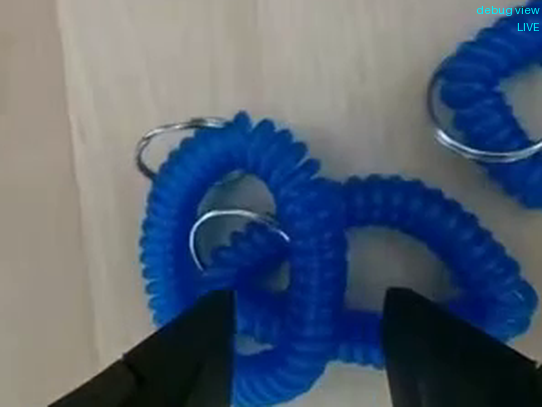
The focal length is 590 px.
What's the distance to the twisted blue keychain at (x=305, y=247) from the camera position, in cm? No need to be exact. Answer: 11
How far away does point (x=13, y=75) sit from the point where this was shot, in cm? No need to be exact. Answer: 14
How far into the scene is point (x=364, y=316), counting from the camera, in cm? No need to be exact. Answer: 11
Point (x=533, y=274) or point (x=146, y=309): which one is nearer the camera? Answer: point (x=533, y=274)
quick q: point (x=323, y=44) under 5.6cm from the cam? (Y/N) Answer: N
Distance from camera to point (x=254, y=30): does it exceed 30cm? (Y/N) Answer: N
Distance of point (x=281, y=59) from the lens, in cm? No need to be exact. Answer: 12
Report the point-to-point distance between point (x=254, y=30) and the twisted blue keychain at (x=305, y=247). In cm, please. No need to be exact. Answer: 5
